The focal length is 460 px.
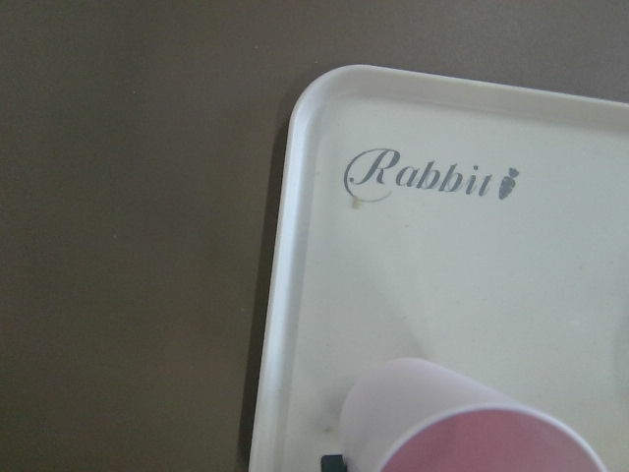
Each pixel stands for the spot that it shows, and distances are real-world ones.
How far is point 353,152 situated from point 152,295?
0.382 feet

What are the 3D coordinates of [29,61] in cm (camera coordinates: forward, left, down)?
(21.5, 13.5, -8.4)

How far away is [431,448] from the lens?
212 mm

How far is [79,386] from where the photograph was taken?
206 millimetres

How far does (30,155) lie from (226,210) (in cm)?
9.4

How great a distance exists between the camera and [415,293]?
22.1 centimetres

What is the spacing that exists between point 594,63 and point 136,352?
27.2 centimetres

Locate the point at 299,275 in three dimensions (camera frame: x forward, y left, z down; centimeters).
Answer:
(21.7, 0.7, 1.8)

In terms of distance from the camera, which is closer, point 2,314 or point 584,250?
point 2,314

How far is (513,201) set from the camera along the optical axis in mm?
228

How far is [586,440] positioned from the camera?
0.222 m

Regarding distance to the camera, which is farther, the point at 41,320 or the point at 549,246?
the point at 549,246

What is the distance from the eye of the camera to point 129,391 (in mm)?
208

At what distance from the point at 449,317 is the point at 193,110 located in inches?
6.25

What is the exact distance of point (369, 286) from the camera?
0.219 metres

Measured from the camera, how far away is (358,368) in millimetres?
216

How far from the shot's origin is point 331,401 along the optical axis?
0.214 meters

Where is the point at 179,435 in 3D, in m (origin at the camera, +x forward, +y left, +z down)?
(0.208, 0.062, 0.089)

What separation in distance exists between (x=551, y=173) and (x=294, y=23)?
0.150 meters

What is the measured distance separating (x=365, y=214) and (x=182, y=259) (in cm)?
8.9
